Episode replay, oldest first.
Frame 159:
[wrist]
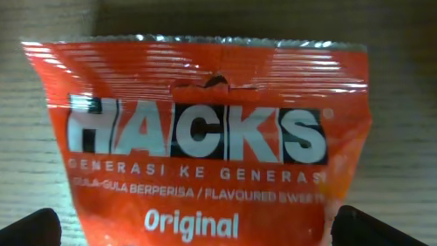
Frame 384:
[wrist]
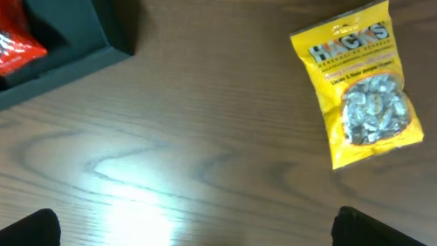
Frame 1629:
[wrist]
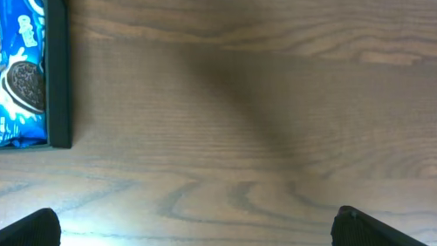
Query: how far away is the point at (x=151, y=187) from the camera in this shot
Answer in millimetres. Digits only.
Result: 343
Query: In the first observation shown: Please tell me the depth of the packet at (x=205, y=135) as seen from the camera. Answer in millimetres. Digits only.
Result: 88
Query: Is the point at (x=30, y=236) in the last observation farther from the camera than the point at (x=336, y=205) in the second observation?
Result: no
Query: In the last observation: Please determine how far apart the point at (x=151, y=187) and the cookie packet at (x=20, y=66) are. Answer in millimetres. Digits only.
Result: 193
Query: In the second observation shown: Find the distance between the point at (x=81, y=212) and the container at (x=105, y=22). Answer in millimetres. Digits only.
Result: 244
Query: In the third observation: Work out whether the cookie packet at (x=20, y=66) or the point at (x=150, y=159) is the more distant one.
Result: point at (x=150, y=159)
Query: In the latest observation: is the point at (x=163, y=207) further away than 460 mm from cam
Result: no
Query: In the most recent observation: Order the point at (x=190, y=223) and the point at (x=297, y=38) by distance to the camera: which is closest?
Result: point at (x=190, y=223)
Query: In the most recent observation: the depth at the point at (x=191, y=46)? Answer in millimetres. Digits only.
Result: 381
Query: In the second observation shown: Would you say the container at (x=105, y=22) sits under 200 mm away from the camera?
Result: no
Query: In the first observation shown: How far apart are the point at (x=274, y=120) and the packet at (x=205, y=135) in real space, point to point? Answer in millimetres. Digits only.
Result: 22
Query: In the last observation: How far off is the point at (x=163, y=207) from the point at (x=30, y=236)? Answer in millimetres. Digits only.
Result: 278
